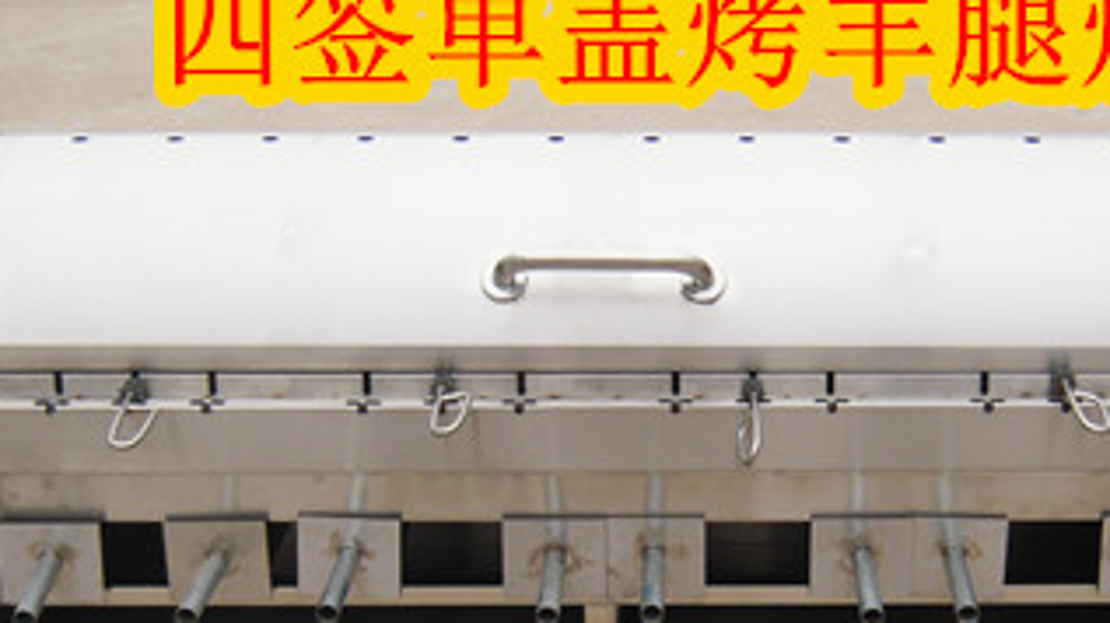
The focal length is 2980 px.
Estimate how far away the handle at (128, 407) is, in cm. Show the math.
Edge pixels: (139, 374), (122, 451)
Real size ≈ 7.7 cm
Size in pixels = √((139 − 122)² + (451 − 374)²) = 79 px
Depth = focal length × real size / size in pixels = 2980 × 7.7 / 79 = 290.5 cm
